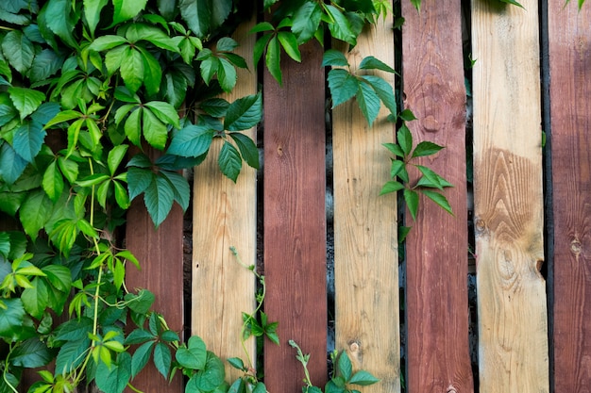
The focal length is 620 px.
**Find the depth of the weathered wood plank at 222,234. (in inches)**
Roughly 38.8 in

**Find the depth of the dark green leaf at 159,200. (in inches)**
Roughly 36.6 in

**Find the depth of the reddish brown plank at 295,220. (in inches)**
Roughly 38.5 in

**Find the depth of the green ivy leaf at 35,213. (in inches)**
Roughly 36.5 in

**Find the depth of the surface at 500,236. (in inches)**
Roughly 38.1 in

**Find the depth of the surface at 57,57. (in inches)**
Roughly 37.3 in

